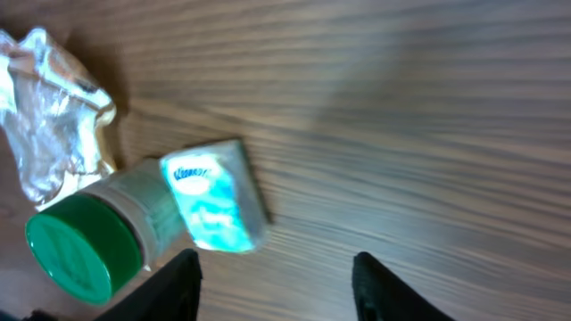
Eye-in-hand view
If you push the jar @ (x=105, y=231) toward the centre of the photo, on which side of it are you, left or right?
left
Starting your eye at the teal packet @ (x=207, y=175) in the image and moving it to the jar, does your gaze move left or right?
left
